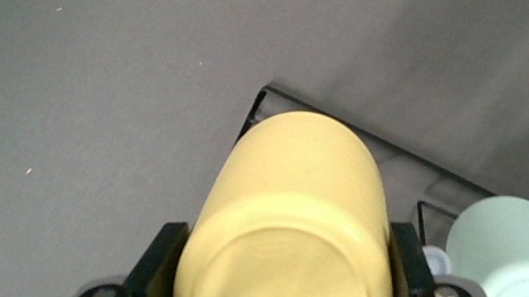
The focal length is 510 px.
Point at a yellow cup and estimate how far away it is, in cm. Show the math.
Position in the image: (283, 289)
Opposite edges: (184, 249), (386, 249)
Apparent span = 386 − 184 = 202 px
Physical span ≈ 5.3 cm
Distance = focal length × physical span / apparent span = 510 × 5.3 / 202 = 13.4 cm
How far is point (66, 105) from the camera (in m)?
0.39
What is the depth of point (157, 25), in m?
0.37
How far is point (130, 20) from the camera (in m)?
0.37
